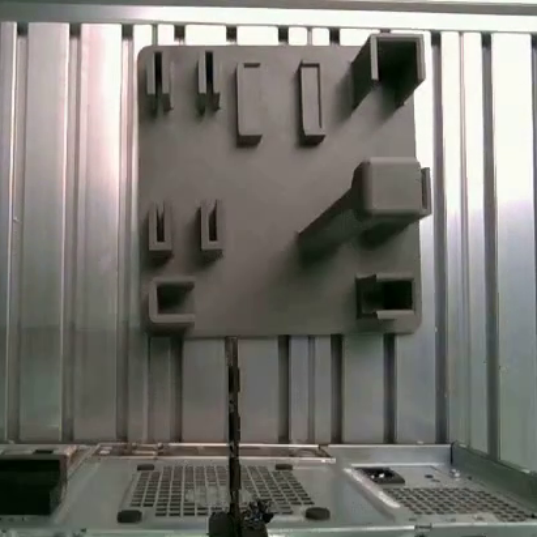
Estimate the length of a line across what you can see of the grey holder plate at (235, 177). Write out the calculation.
Actual size ≈ 21.3 cm
Opposite edges: (280, 47), (286, 333)
Size in the image = √((286 − 280)² + (333 − 47)²) = 286 px
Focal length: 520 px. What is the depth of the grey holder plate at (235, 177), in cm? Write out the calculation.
Depth = focal length × actual size ÷ size in the image = 520 × 21.3 ÷ 286 = 38.7 cm
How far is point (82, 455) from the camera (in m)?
0.34
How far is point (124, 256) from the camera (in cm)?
38.1
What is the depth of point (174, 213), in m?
0.38
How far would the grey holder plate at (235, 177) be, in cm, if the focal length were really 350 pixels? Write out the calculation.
Depth = focal length × actual size ÷ size in the image = 350 × 21.3 ÷ 286 = 26.1 cm
